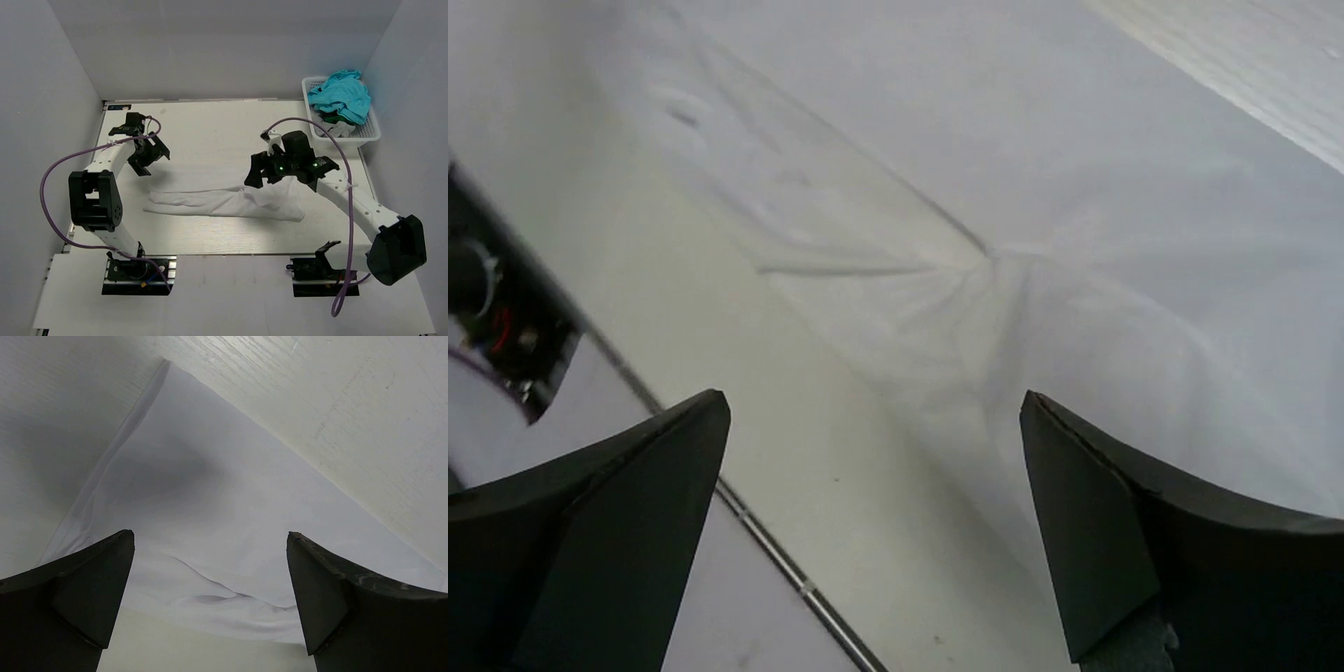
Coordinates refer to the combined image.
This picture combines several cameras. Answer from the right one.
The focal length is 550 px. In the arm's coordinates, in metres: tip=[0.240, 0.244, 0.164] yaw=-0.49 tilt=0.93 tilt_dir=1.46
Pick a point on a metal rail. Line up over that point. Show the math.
Metal rail: at (789, 570)
Going straight down, the gripper lands at: (1011, 366)
Gap right in the image ≈ -0.143 m
Gap up in the image ≈ -0.141 m
Image right, in the arm's axes = (cos(yaw), sin(yaw)) = (cos(-0.49), sin(-0.49)) = (0.882, -0.471)
Image up, in the arm's axes = (-sin(yaw), cos(yaw)) = (0.471, 0.882)
Move = gap right × image right + gap up × image up = -0.143 × (0.882, -0.471) + (-0.141) × (0.471, 0.882) = (-0.193, -0.057) m
New position = tip + move = (0.240, 0.244) + (-0.193, -0.057) = (0.047, 0.187) m
Distance to move = √((-0.193)² + (-0.057)²) = 0.201 m
Lined up before moving (within 0.02 m)? 0.201 ≥ 0.02, so no
